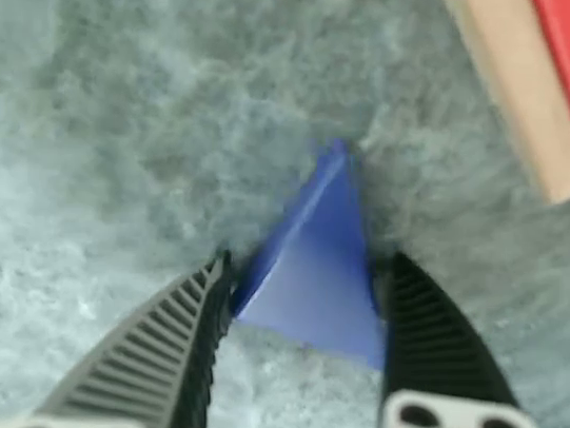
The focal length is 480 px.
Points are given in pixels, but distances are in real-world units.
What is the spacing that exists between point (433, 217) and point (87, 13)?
0.079 meters

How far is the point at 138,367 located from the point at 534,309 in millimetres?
100

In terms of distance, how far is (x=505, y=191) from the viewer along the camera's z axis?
105mm

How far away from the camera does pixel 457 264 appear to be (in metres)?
0.116

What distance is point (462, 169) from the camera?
0.331ft

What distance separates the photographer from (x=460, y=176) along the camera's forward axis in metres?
0.102

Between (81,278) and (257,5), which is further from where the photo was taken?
(81,278)

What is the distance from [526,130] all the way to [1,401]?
13.6 cm

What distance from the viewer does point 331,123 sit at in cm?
9.1

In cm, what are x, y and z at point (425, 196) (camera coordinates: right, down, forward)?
(3.0, -0.4, 10.4)

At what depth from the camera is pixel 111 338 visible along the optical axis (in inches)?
3.59

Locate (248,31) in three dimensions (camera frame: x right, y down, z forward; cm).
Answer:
(-0.6, -3.1, 8.0)

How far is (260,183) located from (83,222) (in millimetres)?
37

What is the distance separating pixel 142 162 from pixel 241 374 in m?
0.064

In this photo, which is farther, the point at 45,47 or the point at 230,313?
the point at 230,313

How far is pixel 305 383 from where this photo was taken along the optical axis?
13.0 cm

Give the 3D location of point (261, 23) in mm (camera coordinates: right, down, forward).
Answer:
(-4, -32, 79)

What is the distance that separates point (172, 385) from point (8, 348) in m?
0.056

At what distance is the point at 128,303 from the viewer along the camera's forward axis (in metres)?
0.110

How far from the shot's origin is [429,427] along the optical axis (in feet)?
0.245
